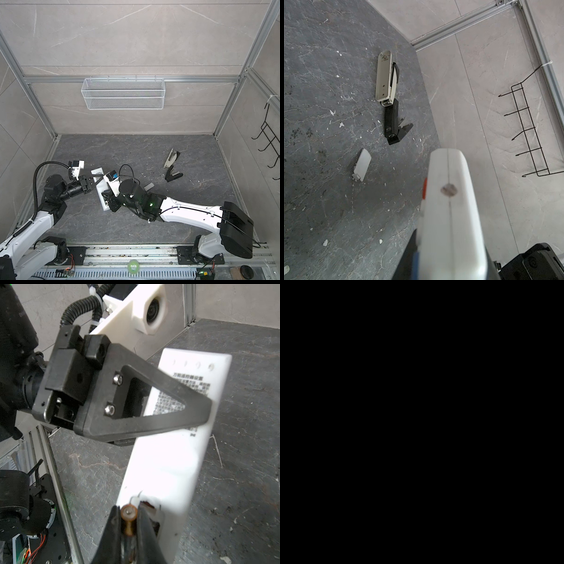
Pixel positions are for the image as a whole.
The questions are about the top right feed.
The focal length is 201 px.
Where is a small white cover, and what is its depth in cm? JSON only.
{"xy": [362, 164], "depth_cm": 35.9}
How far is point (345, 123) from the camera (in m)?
0.355
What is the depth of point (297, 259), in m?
0.228
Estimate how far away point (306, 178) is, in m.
0.265
